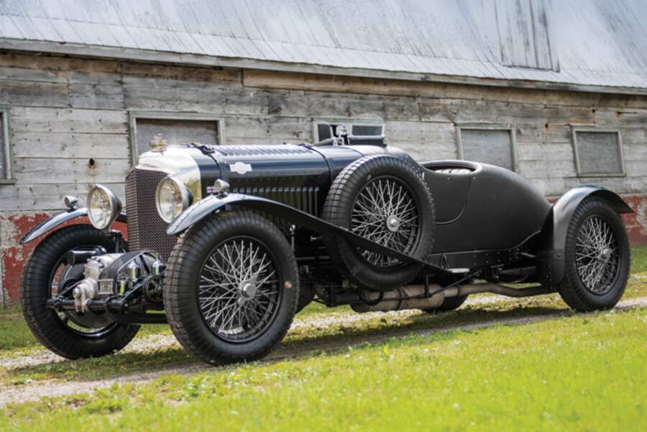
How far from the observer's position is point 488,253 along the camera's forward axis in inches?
316

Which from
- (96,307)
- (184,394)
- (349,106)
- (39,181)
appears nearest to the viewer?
(184,394)

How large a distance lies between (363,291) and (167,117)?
6032 mm

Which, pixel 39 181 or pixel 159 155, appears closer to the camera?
pixel 159 155

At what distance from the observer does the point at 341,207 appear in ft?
21.7

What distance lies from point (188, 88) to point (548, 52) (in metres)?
8.33

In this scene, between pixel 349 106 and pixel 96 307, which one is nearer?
pixel 96 307

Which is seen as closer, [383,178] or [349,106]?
[383,178]

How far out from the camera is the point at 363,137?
768 centimetres

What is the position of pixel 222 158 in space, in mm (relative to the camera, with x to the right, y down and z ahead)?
(-770, -436, 6602)

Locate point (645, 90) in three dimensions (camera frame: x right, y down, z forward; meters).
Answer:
(6.67, -2.60, 17.95)

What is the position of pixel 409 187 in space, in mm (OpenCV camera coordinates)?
(696, -230, 7012)

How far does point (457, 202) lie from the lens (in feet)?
25.4

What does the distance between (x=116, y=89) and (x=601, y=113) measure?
1030 cm

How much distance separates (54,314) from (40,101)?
5.24 meters

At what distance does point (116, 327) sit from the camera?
279 inches

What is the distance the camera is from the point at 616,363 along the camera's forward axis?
15.5ft

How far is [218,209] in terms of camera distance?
591 centimetres

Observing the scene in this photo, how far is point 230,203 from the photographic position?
5.97 meters

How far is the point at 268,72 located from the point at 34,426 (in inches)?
376

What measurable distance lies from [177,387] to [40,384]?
4.25 feet

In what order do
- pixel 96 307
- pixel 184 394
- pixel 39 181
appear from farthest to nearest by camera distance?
pixel 39 181 > pixel 96 307 > pixel 184 394

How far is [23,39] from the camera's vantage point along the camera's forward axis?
10773 mm
